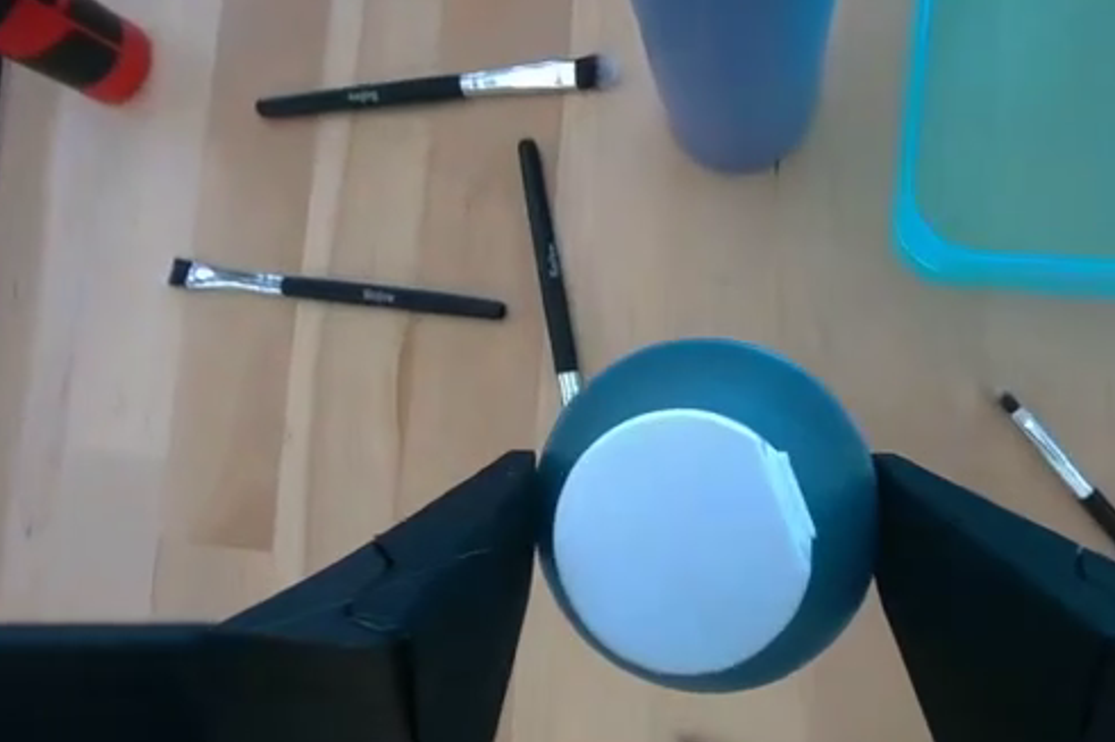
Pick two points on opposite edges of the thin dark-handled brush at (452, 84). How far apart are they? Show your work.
Physical size ≈ 13.3 cm
Edge pixels: (256, 103), (611, 70)
Apparent size = √((611 − 256)² + (103 − 70)²) = 357 px
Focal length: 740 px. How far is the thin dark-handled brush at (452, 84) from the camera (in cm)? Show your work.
Depth = focal length × physical size / apparent size = 740 × 13.3 / 357 = 27.6 cm
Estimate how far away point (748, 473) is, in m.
0.079
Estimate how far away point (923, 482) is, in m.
0.093
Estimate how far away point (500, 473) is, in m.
0.096
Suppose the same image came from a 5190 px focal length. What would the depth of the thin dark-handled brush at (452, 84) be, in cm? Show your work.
Depth = focal length × physical size / apparent size = 5190 × 13.3 / 357 = 193.4 cm
